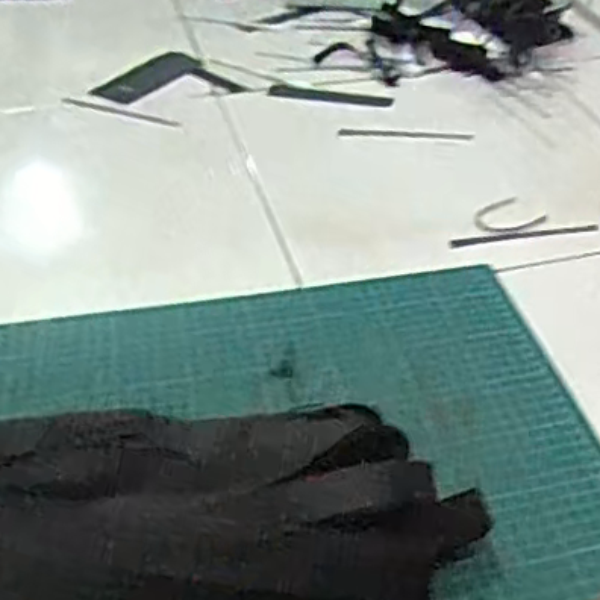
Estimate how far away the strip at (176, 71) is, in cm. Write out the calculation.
Opposite edges: (89, 94), (231, 79)
Actual span ≈ 16.1 cm
Span in pixels = √((231 − 89)² + (94 − 79)²) = 143 px
Focal length ≈ 880 px
Depth = focal length × actual span ÷ span in pixels = 880 × 16.1 ÷ 143 = 99.1 cm
